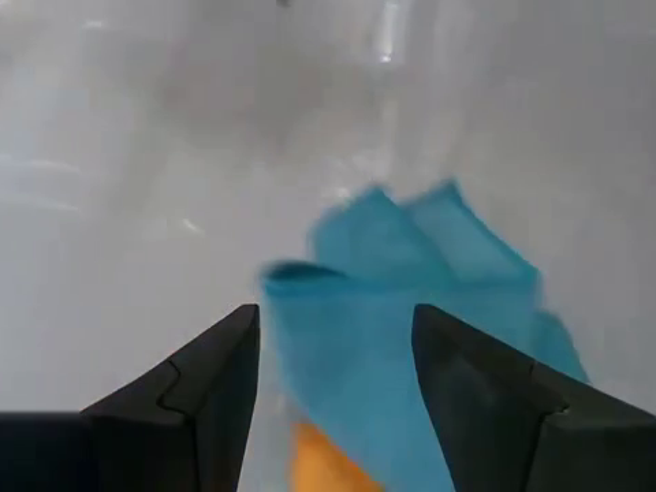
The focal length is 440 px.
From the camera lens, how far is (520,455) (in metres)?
0.066

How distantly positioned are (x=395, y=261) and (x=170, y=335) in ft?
0.423

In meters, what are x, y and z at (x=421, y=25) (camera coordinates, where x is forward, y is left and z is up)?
(0.322, -0.067, 0.158)

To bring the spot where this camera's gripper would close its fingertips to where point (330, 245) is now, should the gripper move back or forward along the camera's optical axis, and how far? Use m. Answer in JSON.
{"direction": "forward", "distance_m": 0.136}

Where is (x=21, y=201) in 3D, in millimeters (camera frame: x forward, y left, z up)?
(261, 190, 27)

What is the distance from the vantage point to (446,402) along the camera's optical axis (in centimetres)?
8.8

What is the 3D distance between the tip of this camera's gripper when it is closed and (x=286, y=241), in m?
0.154

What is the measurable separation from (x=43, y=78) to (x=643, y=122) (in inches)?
15.95

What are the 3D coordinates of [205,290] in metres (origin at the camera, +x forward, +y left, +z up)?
(0.247, 0.070, -0.025)

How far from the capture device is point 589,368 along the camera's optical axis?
24.5 centimetres

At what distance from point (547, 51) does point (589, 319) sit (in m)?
0.189

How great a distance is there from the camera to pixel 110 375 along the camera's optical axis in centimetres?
22.9

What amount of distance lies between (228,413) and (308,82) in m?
0.266

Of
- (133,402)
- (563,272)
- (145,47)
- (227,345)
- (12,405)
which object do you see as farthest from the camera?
(145,47)

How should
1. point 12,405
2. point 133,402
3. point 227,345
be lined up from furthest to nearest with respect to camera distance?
point 12,405
point 227,345
point 133,402

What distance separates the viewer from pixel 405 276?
0.234 metres

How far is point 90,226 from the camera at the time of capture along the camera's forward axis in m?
0.257

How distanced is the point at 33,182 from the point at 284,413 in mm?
209

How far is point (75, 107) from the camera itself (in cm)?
28.6

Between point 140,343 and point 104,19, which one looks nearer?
point 140,343

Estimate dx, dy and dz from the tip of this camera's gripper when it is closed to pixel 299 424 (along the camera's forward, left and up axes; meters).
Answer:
(0.114, 0.018, -0.070)

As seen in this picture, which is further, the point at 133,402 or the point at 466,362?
the point at 466,362

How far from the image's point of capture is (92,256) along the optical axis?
251 millimetres

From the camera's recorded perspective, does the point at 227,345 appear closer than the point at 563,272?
Yes

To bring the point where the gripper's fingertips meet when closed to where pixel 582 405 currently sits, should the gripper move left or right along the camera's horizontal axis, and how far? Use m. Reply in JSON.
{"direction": "right", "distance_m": 0.032}

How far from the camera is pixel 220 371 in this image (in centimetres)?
6.9

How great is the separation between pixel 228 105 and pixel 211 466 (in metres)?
0.264
